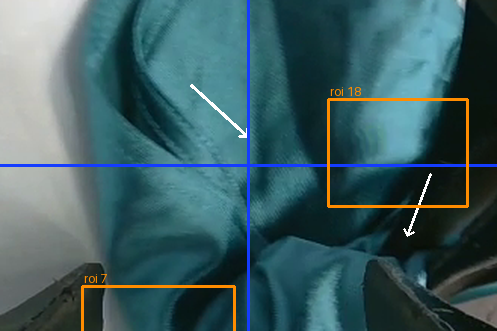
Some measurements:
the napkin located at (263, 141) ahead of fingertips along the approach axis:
55 millimeters.
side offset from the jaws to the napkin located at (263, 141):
Right: 10 millimeters.
